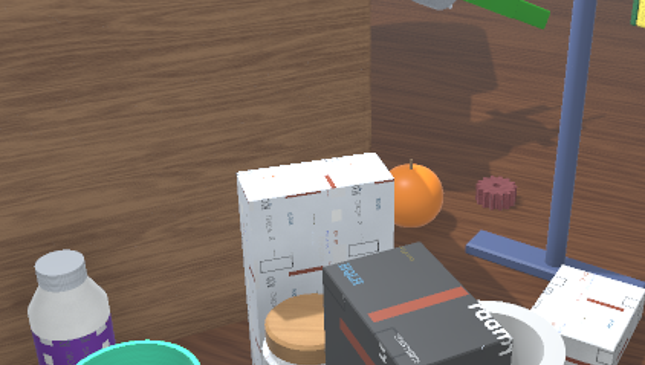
Q1. need distance the point at column 165, row 8 to the point at column 234, row 319
Use metres.
A1. About 0.258 m, straight-line.

Q2. Camera-to-point at column 165, row 8 range (metres)?
A2. Approximately 0.601 m.

Q3. is the camera less than 1 m away from the point at column 234, row 319
(Y/N)
A3. Y

